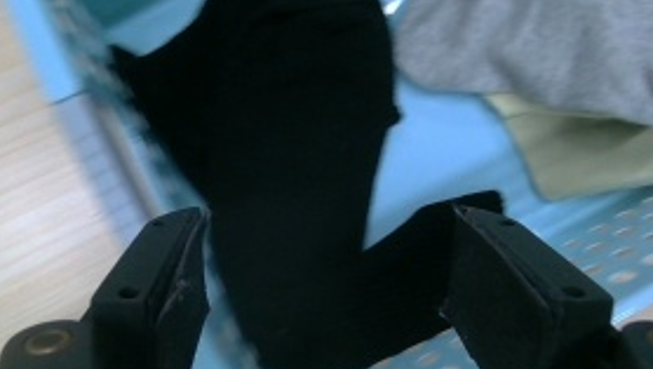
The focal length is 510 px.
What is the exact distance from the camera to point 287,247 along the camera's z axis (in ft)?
0.75

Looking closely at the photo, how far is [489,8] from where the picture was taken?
0.24 meters

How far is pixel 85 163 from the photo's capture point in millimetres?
150

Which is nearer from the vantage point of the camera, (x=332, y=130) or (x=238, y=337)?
(x=238, y=337)

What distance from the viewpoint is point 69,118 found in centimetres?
15.0

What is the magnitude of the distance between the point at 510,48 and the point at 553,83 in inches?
0.97

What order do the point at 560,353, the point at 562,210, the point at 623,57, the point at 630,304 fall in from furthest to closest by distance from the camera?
the point at 562,210 → the point at 623,57 → the point at 630,304 → the point at 560,353

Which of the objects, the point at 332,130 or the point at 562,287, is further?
the point at 332,130

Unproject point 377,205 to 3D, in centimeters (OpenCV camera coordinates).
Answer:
(2.3, 1.0, 24.7)

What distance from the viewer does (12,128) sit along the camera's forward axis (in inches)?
8.66

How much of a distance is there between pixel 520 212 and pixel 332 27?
0.13 metres

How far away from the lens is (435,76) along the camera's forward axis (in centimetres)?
24.6

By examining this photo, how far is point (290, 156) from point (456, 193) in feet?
0.28

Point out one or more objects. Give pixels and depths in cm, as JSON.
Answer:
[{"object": "grey sock", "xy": [543, 29], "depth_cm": 23.5}, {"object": "light blue plastic basket", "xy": [607, 250], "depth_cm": 21.9}, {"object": "black sock", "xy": [299, 144], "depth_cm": 23.2}]

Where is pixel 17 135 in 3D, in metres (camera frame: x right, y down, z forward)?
(-0.140, -0.023, 0.220)

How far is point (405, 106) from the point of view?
0.25 m

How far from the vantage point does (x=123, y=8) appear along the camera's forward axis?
0.23 metres
